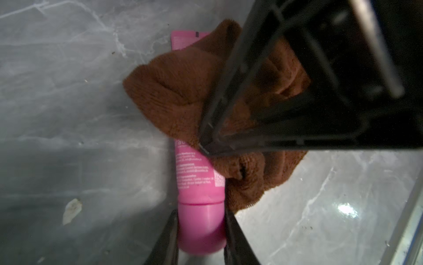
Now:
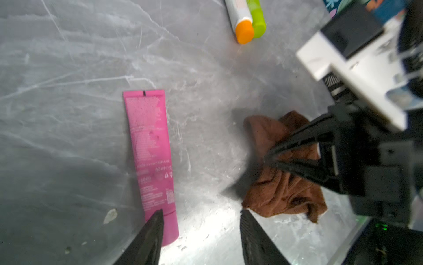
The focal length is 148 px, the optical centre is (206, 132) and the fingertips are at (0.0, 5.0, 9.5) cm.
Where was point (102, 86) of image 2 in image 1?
[3, 28]
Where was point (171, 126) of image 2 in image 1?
[130, 60]
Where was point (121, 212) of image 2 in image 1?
[87, 201]
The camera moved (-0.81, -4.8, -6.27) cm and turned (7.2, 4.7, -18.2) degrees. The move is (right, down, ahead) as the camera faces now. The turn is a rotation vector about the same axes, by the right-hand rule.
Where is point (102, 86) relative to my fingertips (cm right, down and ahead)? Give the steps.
Same point in image 1: (3, 28)
Lens distortion: small
With the camera's turn undone = (3, 28) rotated by (-7.2, -4.7, 18.2) degrees = (31, -14)
Parallax in y = -14 − 86 = -100 px
Pixels from centre = -14 − 132 = -146 px
Depth = (focal length × move down − pixels from centre × move ahead) ÷ parallax = (148 × (-4.8) − (-146) × (-6.27)) ÷ (-100) = (-710.4 − 915.42) ÷ (-100) = -1625.82 ÷ (-100) = 16.3 cm
Right of the camera ≈ -11.4 cm
Down from the camera ≈ -4.7 cm
From the fingertips = (right, down, depth) − fingertips = (-11.4, -4.7, 16.3) − (0.0, 5.0, 9.5) = (-11.4, -9.7, 6.8) cm
Would closing now pinch that exact spot? no
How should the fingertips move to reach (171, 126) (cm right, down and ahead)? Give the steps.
Same point in image 1: (130, 60)
Lens distortion: small
With the camera's turn undone = (130, 60) rotated by (-7.2, -4.7, 18.2) degrees = (143, 58)
Parallax in y = 58 − 126 = -68 px
Pixels from centre = 58 − 132 = -74 px
Depth = (focal length × move down − pixels from centre × move ahead) ÷ parallax = (148 × (-4.8) − (-74) × (-6.27)) ÷ (-68) = (-710.4 − 463.98) ÷ (-68) = -1174.38 ÷ (-68) = 17.3 cm
Right of the camera = (x − centre x) × depth ÷ focal length = (171 − 206) × 17.3 ÷ 148 = -4.1 cm
Down from the camera = (y − centre y) × depth ÷ focal length = (126 − 132) × 17.3 ÷ 148 = -0.7 cm
From the fingertips = (right, down, depth) − fingertips = (-4.1, -0.7, 17.3) − (0.0, 5.0, 9.5) = (-4.1, -5.7, 7.8) cm
Would closing now pinch that exact spot? no
